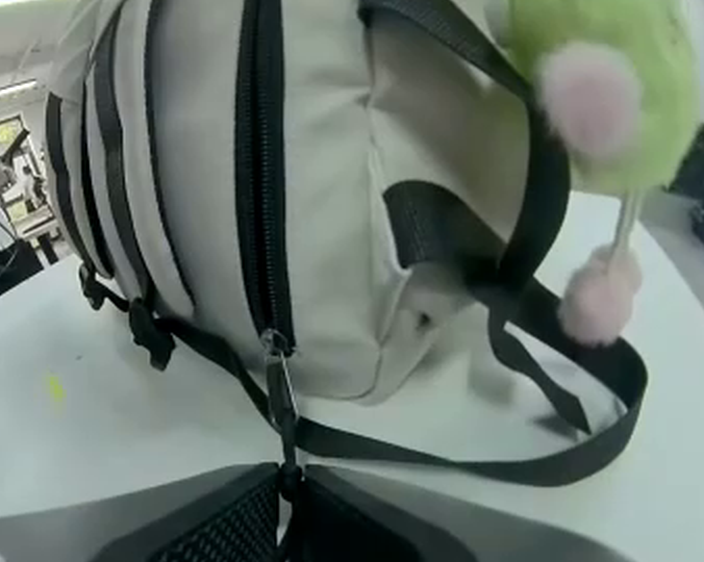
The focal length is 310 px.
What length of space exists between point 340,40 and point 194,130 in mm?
56

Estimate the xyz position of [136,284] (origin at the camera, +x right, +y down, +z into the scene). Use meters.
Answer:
(-0.110, 0.000, 0.137)

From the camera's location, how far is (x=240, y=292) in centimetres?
12.2

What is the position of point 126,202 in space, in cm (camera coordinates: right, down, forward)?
(-9.6, -3.7, 11.4)

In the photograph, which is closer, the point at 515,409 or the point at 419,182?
the point at 419,182

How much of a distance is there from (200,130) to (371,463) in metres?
0.144

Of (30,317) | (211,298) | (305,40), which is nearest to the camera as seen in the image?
(305,40)

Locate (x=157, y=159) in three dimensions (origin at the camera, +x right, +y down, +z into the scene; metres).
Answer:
(-0.073, -0.049, 0.104)

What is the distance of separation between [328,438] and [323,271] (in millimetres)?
72

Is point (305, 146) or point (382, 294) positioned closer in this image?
point (305, 146)

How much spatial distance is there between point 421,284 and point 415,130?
0.055 meters

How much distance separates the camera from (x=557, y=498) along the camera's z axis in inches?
3.63

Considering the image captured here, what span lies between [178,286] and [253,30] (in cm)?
10.3

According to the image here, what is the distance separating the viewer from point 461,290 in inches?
4.83

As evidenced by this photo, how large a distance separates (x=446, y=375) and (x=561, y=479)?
0.225ft

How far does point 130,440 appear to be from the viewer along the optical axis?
0.120 m

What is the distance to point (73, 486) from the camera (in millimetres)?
94

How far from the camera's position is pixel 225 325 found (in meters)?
0.133

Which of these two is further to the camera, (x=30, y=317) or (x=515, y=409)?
(x=30, y=317)

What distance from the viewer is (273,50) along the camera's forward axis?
0.271 ft

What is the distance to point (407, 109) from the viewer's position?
0.299 ft

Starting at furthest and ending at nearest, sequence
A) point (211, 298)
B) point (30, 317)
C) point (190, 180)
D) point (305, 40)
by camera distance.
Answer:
point (30, 317) > point (211, 298) > point (190, 180) > point (305, 40)

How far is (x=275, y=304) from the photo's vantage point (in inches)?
4.64
